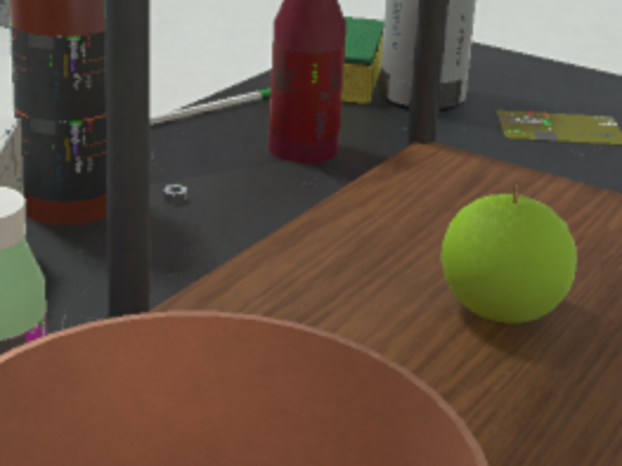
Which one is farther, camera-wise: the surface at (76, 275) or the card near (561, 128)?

The card near (561, 128)

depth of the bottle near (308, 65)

0.738m

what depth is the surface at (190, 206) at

0.702m

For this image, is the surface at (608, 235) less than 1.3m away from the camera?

Yes

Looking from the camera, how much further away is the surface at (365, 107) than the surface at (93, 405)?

0.454m

